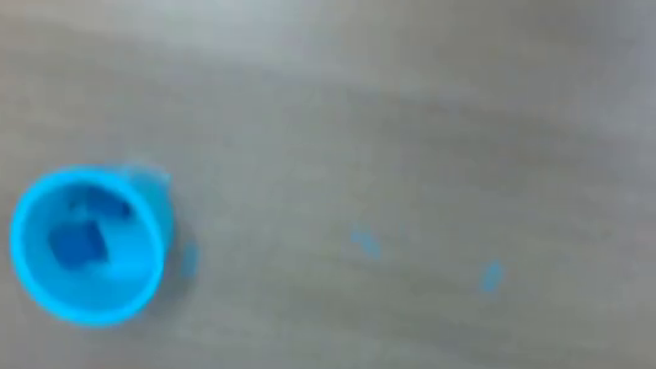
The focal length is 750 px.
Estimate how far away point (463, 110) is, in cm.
49.7
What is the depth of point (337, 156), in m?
0.515
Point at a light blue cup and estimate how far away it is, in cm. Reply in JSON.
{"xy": [91, 226], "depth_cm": 53.5}
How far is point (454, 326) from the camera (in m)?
0.550
